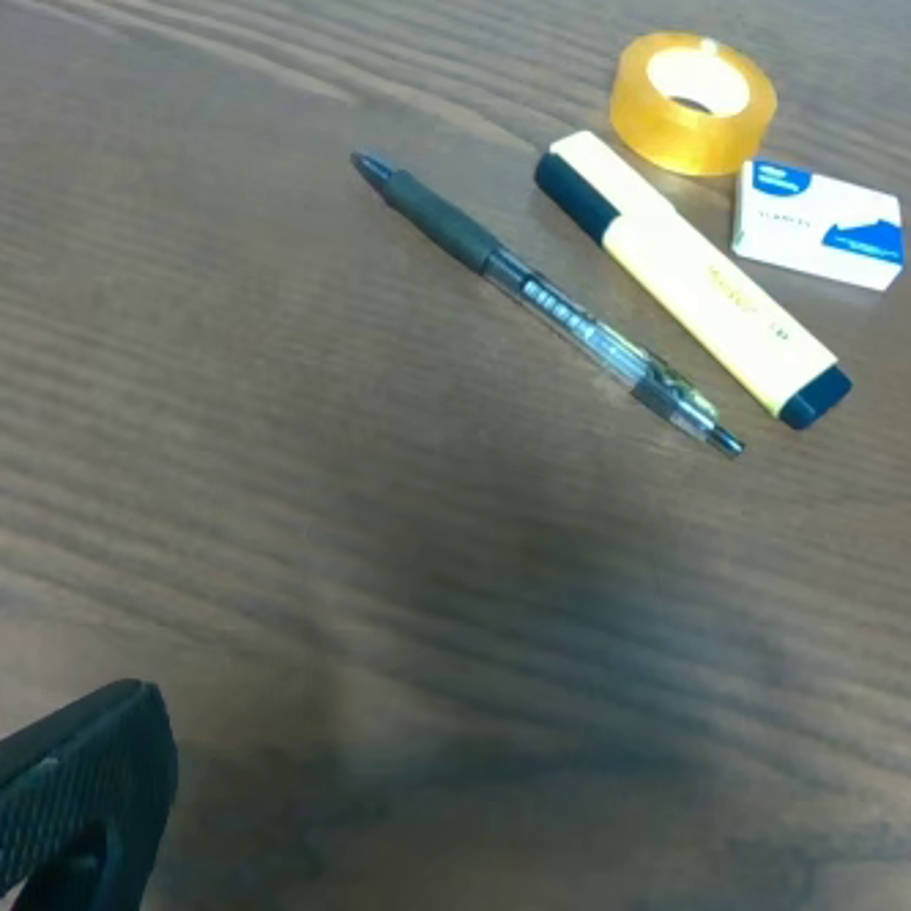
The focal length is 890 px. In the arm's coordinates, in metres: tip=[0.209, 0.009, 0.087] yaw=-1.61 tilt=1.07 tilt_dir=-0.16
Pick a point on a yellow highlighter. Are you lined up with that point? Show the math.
Yellow highlighter: pixel (715, 299)
Spot straight below the gripper: (462, 867)
Gap right in the image ≈ 0.059 m
Gap up in the image ≈ 0.146 m
Image right, in the arm's axes = (cos(yaw), sin(yaw)) = (cos(-1.61), sin(-1.61)) = (-0.039, -0.999)
Image up, in the arm's axes = (-sin(yaw), cos(yaw)) = (0.999, -0.039)
Move = gap right · image right + gap up · image up = 0.059 · (-0.039, -0.999) + 0.146 · (0.999, -0.039) = (0.144, -0.065) m
Target = tip + move = (0.209, 0.009) + (0.144, -0.065) = (0.353, -0.056) m
Length of the move = √(0.144² + (-0.065)²) = 0.158 m
Lined up (within 0.02 m)? 0.158 ≥ 0.02, so no
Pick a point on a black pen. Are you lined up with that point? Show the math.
Black pen: pixel (460, 236)
Spot straight below the gripper: (462, 867)
Gap right in the image ≈ -0.013 m
Gap up in the image ≈ 0.162 m
Image right, in the arm's axes = (cos(yaw), sin(yaw)) = (cos(-1.61), sin(-1.61)) = (-0.039, -0.999)
Image up, in the arm's axes = (-sin(yaw), cos(yaw)) = (0.999, -0.039)
Move = gap right · image right + gap up · image up = -0.013 · (-0.039, -0.999) + 0.162 · (0.999, -0.039) = (0.162, 0.007) m
Target = tip + move = (0.209, 0.009) + (0.162, 0.007) = (0.371, 0.016) m
Length of the move = √(0.162² + 0.007²) = 0.162 m
Lined up (within 0.02 m)? 0.162 ≥ 0.02, so no
